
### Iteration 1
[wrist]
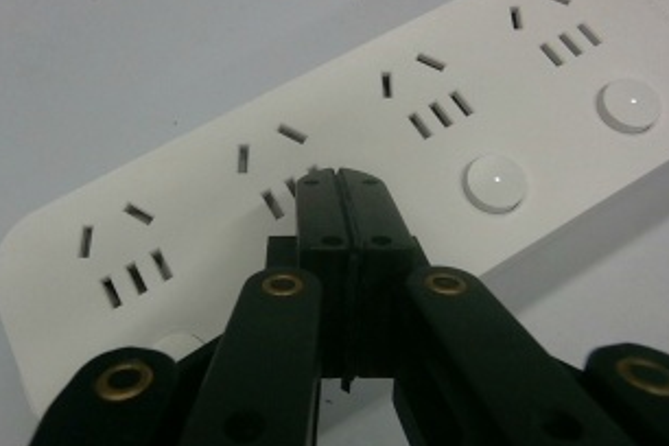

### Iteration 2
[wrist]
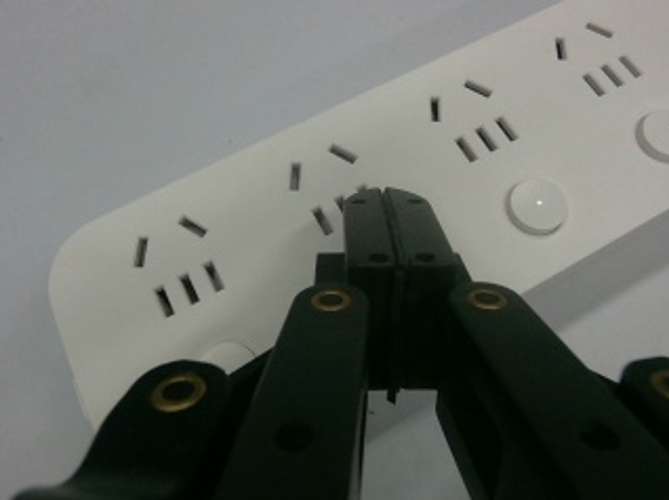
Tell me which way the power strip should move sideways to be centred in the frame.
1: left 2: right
1: left

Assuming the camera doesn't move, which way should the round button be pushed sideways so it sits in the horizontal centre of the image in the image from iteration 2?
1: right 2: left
2: left

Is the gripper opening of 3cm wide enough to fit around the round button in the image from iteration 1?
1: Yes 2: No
1: Yes

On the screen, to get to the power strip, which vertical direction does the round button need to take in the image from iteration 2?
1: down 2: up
2: up

